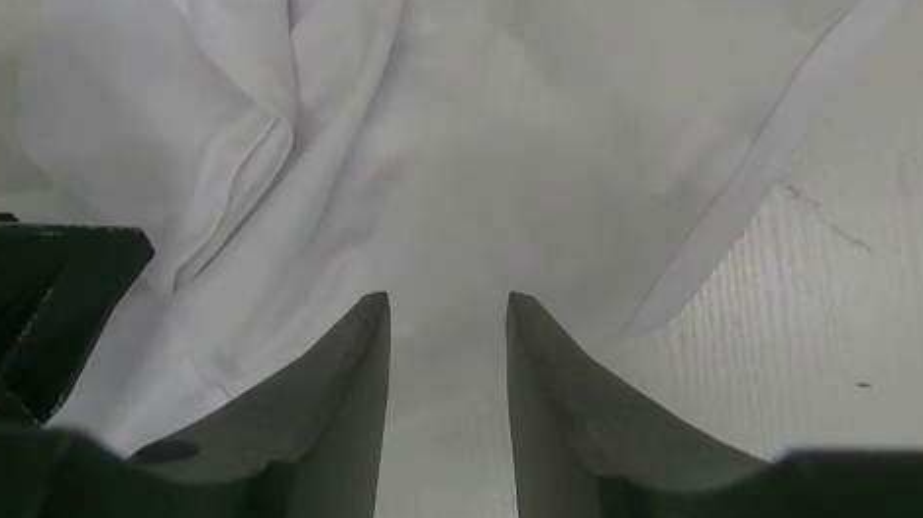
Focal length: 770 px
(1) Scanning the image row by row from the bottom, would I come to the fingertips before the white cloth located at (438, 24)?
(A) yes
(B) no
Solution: (A) yes
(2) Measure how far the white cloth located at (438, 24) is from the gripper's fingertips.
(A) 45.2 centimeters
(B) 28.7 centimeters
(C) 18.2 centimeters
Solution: (C) 18.2 centimeters
